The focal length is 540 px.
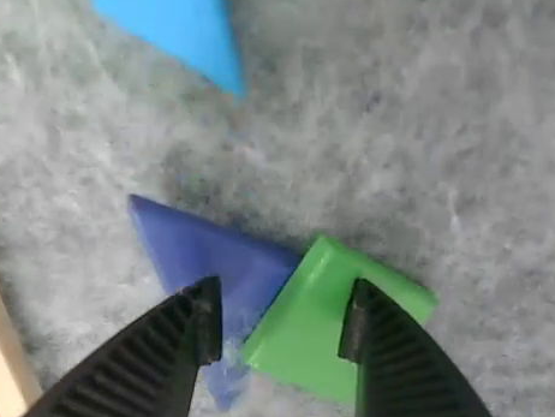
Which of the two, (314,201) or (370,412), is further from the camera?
(314,201)

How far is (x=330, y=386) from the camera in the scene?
0.459 feet

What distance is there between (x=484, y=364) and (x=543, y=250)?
35mm

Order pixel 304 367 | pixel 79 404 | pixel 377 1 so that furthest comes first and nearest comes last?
1. pixel 304 367
2. pixel 377 1
3. pixel 79 404

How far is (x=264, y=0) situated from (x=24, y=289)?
9.5 cm

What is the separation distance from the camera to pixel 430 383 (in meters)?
0.094

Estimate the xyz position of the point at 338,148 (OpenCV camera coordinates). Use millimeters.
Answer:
(14, -13, 123)

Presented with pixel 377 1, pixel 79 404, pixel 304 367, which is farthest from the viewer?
pixel 304 367

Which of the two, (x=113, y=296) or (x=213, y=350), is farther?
(x=113, y=296)

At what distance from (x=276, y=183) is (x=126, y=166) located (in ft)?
0.116

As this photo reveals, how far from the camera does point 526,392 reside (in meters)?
0.151

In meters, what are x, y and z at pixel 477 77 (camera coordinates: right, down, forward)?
(0.042, -0.027, 0.117)

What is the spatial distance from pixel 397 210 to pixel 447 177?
0.044 feet

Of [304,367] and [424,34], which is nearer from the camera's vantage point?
[424,34]

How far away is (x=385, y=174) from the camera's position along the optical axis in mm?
126

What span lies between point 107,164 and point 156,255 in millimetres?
24

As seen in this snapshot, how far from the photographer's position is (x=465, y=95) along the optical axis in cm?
11.8

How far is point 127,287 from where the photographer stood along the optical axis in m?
0.140

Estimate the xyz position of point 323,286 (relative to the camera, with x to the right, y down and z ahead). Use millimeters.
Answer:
(11, 18, 127)

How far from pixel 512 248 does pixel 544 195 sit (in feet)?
0.047

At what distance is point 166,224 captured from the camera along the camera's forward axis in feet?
0.400

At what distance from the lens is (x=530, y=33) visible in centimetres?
11.3

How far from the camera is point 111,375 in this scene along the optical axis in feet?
0.302
